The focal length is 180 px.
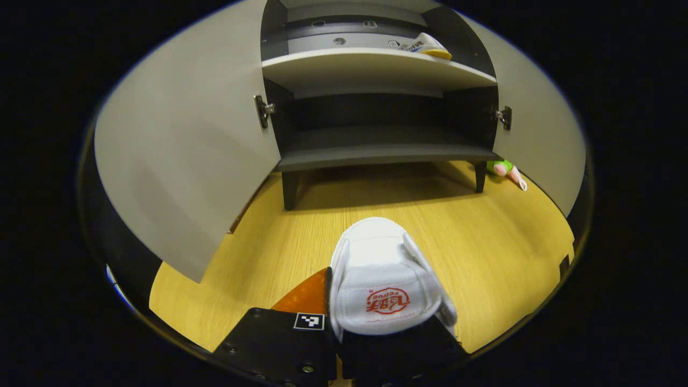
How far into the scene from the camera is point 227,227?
13.5 cm

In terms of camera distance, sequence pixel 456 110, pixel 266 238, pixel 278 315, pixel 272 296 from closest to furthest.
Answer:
pixel 278 315, pixel 272 296, pixel 266 238, pixel 456 110

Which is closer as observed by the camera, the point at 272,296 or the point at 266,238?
the point at 272,296

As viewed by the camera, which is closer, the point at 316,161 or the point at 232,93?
the point at 232,93

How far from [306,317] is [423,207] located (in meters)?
0.315

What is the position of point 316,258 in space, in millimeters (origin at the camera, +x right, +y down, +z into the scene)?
(-42, 111, 249)

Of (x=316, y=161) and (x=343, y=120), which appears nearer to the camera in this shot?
(x=316, y=161)

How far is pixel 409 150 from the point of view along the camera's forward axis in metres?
0.267

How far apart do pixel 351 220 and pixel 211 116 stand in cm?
28.3

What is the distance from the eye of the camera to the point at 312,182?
0.442 meters

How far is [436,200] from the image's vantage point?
1.094ft

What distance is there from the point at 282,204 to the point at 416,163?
0.400m

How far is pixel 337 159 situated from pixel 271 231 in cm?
20.0

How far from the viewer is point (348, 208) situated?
34.6 centimetres

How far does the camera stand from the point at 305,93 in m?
0.408

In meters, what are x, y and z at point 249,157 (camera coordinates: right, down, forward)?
(-0.112, -0.052, 0.180)

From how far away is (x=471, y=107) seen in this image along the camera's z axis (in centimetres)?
28.2

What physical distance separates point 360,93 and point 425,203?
390 millimetres

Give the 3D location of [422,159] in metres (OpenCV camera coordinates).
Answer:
(0.130, -0.068, 0.257)

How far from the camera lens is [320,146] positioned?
0.311 metres

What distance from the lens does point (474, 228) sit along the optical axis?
25.2 cm

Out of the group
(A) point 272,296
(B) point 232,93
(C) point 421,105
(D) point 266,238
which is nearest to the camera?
(B) point 232,93

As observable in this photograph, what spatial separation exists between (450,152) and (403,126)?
8.40 inches
